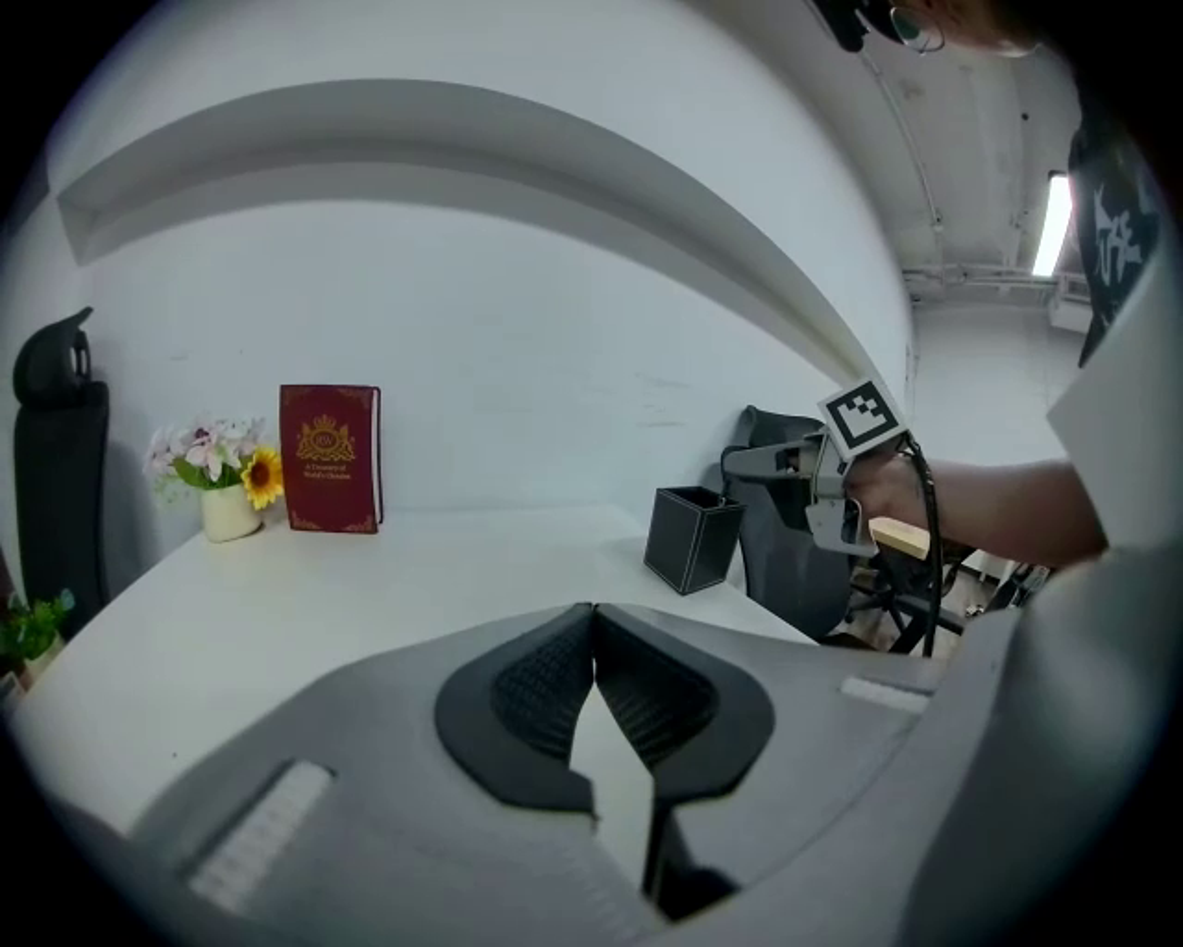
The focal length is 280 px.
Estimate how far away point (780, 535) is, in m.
0.67
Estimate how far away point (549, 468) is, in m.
0.57
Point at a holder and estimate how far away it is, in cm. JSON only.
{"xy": [694, 537], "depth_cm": 31.2}
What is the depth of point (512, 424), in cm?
51.7
